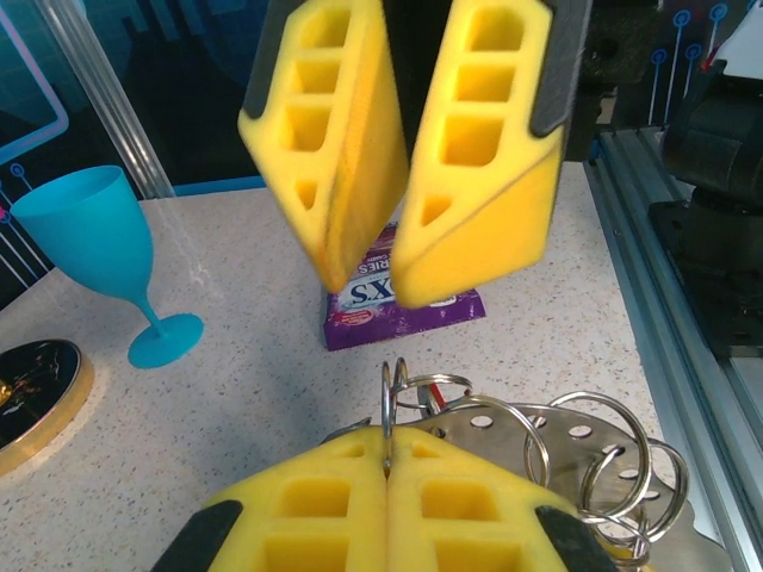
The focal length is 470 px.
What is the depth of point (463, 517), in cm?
7.2
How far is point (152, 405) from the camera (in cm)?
38.6
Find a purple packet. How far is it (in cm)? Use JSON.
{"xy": [364, 315], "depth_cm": 39.7}
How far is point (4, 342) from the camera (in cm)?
51.1
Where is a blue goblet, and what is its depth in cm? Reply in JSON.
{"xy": [84, 217], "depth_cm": 33.2}
